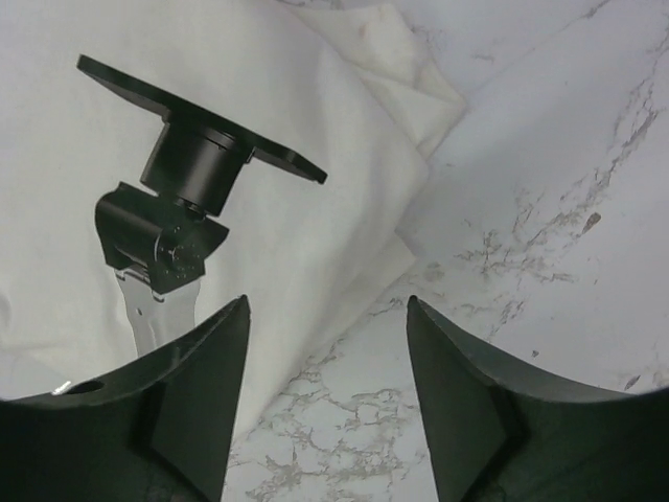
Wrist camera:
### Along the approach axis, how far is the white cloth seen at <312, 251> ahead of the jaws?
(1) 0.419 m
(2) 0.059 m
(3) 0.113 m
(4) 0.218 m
(2) 0.059 m

